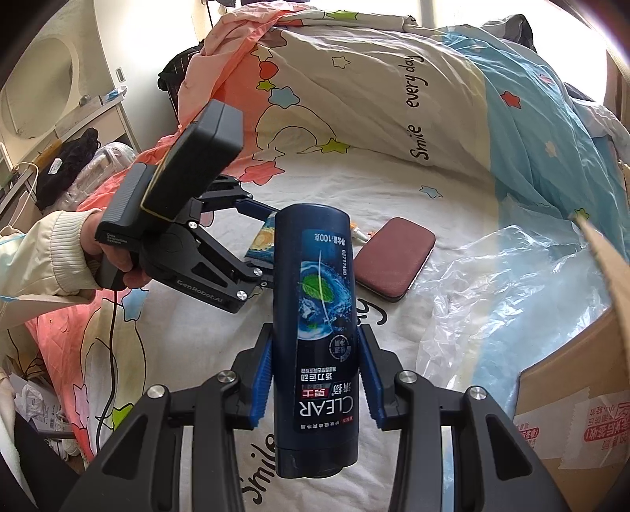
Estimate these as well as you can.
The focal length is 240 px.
How far off is pixel [255, 105] from whoever took this picture?
Options: 7.8in | 3.7in | 16.7in

16.7in

How far off is pixel [390, 465] from whoever took this picture?
Options: 5.2in | 10.1in

5.2in

How far off is pixel [139, 330] from whoever took this picture?
Options: 8.9in | 4.2in

8.9in

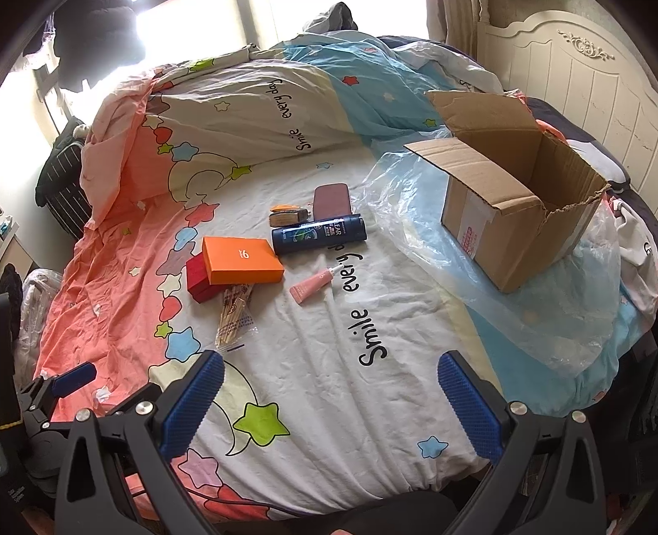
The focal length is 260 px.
How far off is pixel [337, 196] from whoever took this picture?
Options: 41.0in | 26.4in | 17.0in

17.0in

How far off is pixel [353, 327] from whoever took this picture?
Options: 11.5in | 22.0in | 79.5in | 41.8in

11.5in

How far off is pixel [187, 356] from whoever took this picture?
Options: 40.1in | 6.2in | 11.5in | 21.5in

11.5in

